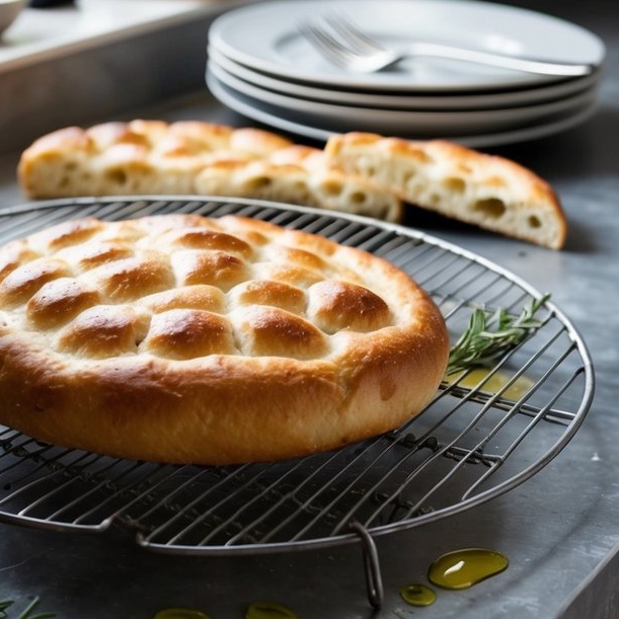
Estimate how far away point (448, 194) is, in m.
1.242
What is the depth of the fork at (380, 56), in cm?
150.2
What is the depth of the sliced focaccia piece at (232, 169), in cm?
127.2
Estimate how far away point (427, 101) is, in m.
1.378
